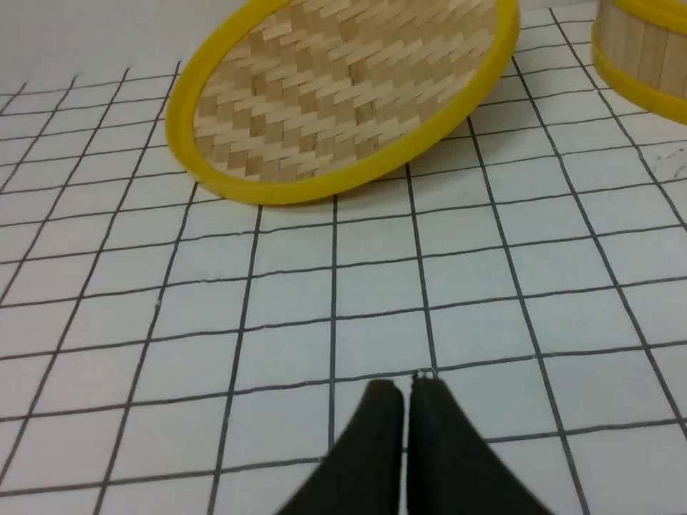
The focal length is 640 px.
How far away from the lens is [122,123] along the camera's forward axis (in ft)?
1.643

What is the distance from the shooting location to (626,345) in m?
0.282

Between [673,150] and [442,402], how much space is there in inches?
13.74

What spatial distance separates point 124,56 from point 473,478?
569 mm

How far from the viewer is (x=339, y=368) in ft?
0.970

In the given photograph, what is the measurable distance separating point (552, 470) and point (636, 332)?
3.29 inches

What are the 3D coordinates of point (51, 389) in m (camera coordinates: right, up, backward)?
(-0.135, -0.061, -0.311)

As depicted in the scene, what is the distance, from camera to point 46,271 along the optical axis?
379 mm

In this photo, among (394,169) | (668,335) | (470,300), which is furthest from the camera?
(394,169)

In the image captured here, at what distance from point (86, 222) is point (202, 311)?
0.122m

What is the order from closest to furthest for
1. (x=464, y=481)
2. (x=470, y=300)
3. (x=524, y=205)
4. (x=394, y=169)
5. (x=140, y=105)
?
(x=464, y=481) → (x=470, y=300) → (x=524, y=205) → (x=394, y=169) → (x=140, y=105)

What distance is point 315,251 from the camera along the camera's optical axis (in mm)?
360

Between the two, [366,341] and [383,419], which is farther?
[366,341]

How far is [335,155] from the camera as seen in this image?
0.405 m

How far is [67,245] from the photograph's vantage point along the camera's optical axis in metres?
0.395

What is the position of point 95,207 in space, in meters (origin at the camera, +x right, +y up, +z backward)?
(-0.155, 0.032, -0.421)

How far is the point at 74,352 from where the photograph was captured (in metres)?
0.328

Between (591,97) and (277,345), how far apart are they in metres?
0.289

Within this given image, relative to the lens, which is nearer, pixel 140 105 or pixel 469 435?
pixel 469 435

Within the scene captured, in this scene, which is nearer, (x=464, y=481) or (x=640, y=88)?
(x=464, y=481)

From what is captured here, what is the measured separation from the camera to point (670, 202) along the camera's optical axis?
1.147 feet

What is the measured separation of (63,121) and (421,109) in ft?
0.942

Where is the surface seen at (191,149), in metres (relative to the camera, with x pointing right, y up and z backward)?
(-0.100, 0.072, -0.439)
